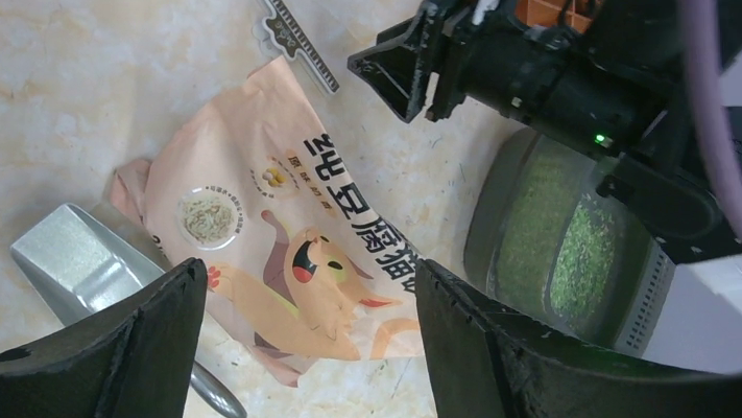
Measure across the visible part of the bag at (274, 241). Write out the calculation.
Actual span ≈ 22.4 cm
Edges: (191, 120), (355, 359)
Span in pixels = √((355 − 191)² + (359 − 120)²) = 290 px
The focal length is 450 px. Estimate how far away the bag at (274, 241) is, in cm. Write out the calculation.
Distance = focal length × actual span ÷ span in pixels = 450 × 22.4 ÷ 290 = 34.8 cm
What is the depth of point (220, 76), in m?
0.406
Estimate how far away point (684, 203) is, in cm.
23.3
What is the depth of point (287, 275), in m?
0.353
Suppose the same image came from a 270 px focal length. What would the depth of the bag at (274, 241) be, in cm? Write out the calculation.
Distance = focal length × actual span ÷ span in pixels = 270 × 22.4 ÷ 290 = 20.9 cm
